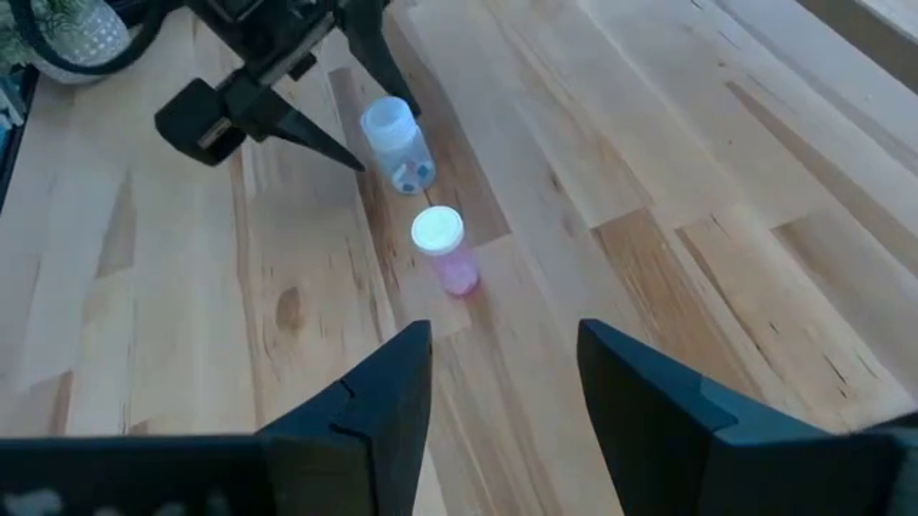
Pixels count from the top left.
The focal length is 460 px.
- the small pink medicine bottle left or right of hand: left
- TCP approach distance the small pink medicine bottle: 130 mm
